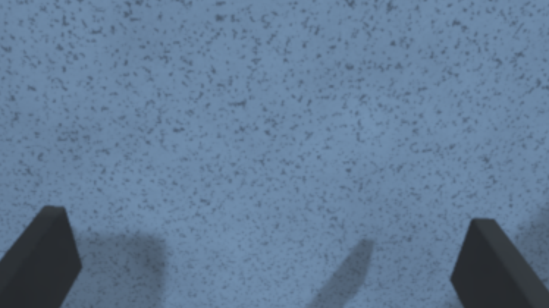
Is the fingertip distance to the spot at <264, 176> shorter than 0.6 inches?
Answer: no
